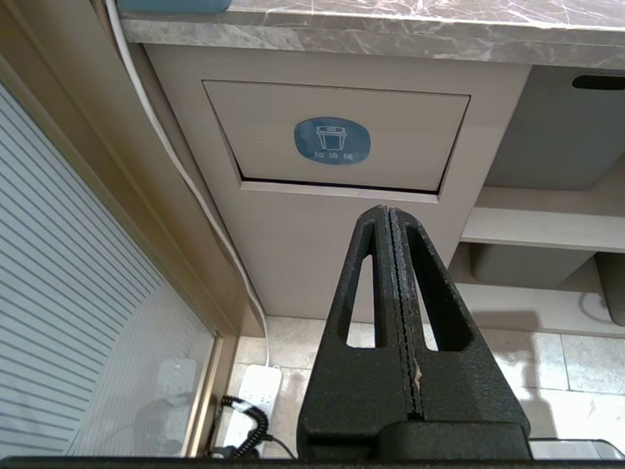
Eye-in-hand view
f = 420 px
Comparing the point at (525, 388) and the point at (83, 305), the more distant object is the point at (525, 388).
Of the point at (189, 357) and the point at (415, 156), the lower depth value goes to the point at (415, 156).
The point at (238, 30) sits 15 inches from the camera.
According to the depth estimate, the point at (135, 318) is 27 inches from the camera.
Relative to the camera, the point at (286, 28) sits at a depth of 15 inches.
